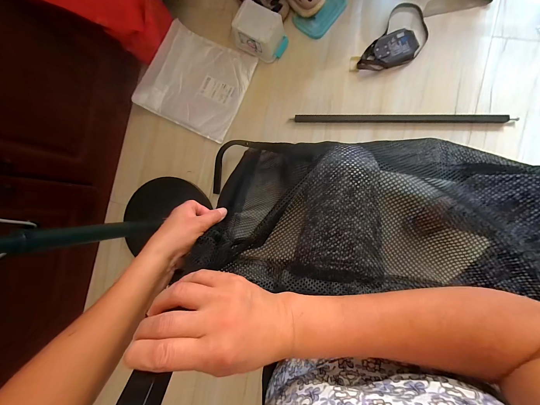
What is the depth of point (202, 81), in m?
0.835
